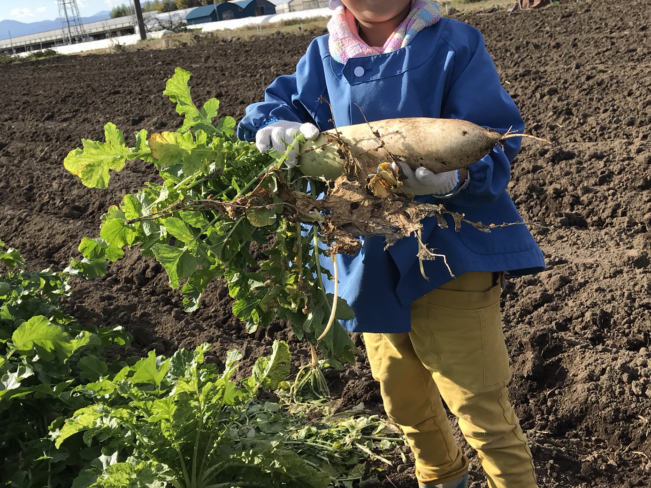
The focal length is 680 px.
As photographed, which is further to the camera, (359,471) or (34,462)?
(359,471)

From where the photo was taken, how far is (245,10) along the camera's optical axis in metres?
51.3

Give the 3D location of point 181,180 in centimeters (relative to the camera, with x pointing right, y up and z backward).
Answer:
(-42, 19, -202)

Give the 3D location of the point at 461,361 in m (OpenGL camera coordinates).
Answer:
(0.41, -0.35, -2.05)

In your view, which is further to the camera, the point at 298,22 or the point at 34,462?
the point at 298,22

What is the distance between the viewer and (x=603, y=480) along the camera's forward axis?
8.71 feet

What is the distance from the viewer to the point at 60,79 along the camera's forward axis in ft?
58.3

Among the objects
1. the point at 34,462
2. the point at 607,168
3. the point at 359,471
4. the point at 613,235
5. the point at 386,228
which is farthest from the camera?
the point at 607,168

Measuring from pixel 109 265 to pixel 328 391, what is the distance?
2672mm

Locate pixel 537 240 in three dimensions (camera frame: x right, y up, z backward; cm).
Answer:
(150, 3, -478)

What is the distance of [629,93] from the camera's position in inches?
288

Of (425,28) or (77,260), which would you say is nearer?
(425,28)

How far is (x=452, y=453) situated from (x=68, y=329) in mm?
1576

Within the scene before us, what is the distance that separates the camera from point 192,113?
2090 millimetres

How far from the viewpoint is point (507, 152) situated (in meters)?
2.01

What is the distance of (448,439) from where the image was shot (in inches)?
93.6

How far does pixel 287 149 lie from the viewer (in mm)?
1960

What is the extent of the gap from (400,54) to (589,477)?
1806 mm

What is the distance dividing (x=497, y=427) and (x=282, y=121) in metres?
1.13

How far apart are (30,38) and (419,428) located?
7688 cm

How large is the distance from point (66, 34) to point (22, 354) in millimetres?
62260

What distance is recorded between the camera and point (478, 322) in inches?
81.1

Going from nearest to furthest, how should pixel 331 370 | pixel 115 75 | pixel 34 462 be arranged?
1. pixel 34 462
2. pixel 331 370
3. pixel 115 75
